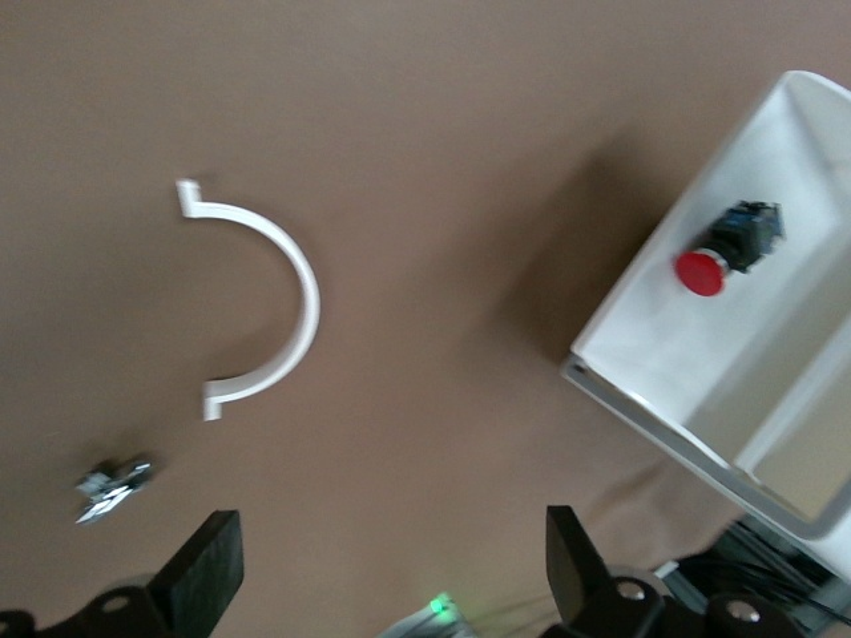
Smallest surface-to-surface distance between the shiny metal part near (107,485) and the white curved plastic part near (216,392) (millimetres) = 63
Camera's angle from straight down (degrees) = 30
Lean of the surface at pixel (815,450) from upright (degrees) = 3
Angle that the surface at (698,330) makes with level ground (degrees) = 10
